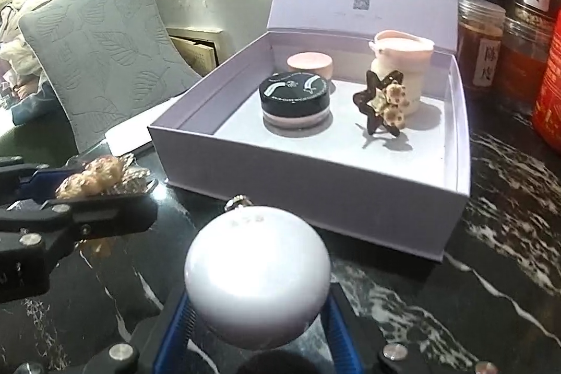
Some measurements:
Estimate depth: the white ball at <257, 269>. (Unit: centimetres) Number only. 9.8
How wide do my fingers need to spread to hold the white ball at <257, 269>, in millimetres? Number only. 47
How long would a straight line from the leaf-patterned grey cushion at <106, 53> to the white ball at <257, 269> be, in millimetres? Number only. 908
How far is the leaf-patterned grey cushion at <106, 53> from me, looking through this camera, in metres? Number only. 0.762
